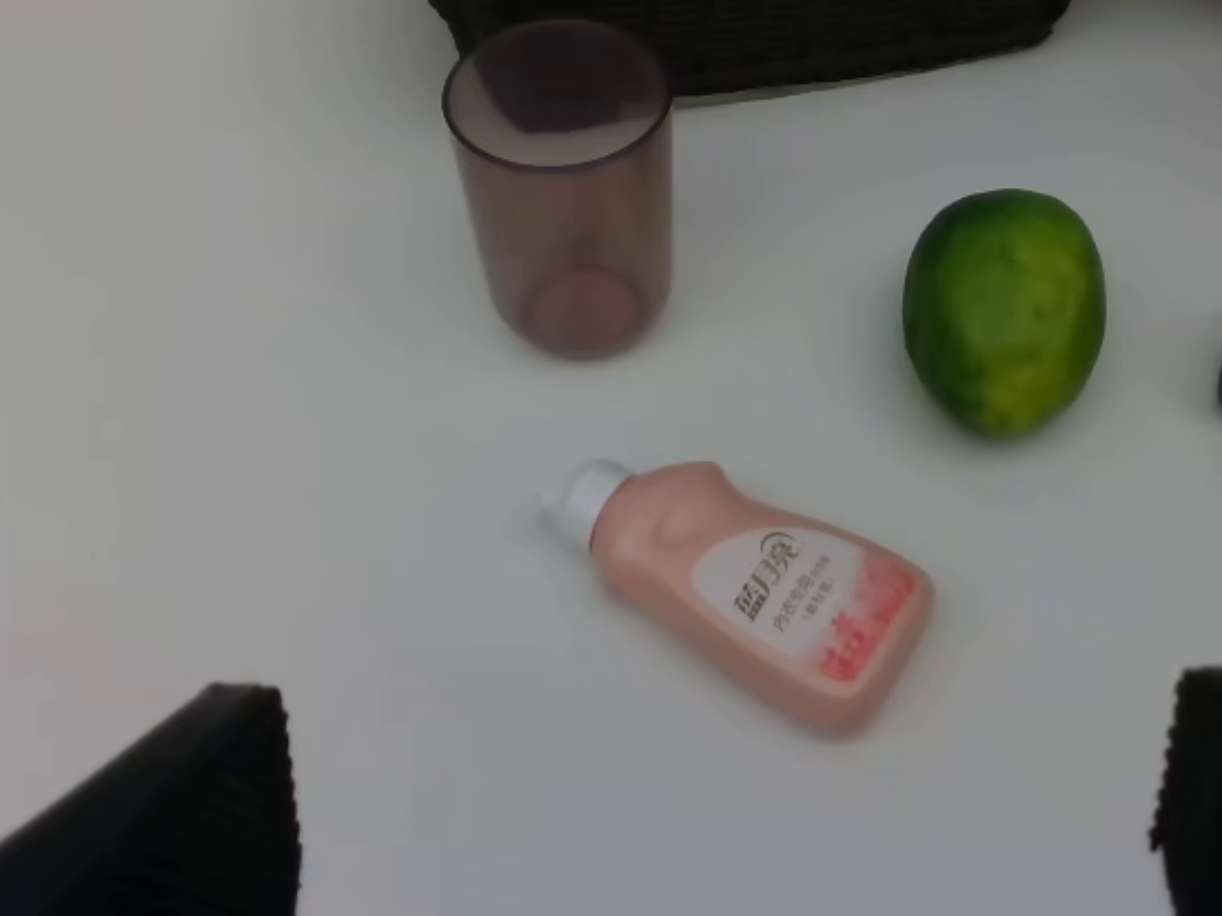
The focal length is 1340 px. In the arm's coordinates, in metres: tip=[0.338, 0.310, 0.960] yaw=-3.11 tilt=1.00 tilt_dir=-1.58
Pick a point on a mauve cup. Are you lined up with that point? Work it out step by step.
Mauve cup: pixel (559, 185)
Where the gripper would land if lowered straight down: below the picture
Gap right in the picture ≈ -0.029 m
Gap up in the picture ≈ 0.224 m
Picture right, in the arm's axes = (cos(yaw), sin(yaw)) = (cos(-3.11), sin(-3.11)) = (-1.000, -0.032)
Picture up, in the arm's axes = (-sin(yaw), cos(yaw)) = (0.032, -1.000)
Move = gap right × picture right + gap up × picture up = -0.029 × (-1.000, -0.032) + 0.224 × (0.032, -1.000) = (0.036, -0.223) m
New position = tip + move = (0.338, 0.310) + (0.036, -0.223) = (0.374, 0.087) m
Distance to move = √(0.036² + (-0.223)²) = 0.226 m
Lined up (within 0.02 m)? 0.226 ≥ 0.02, so no
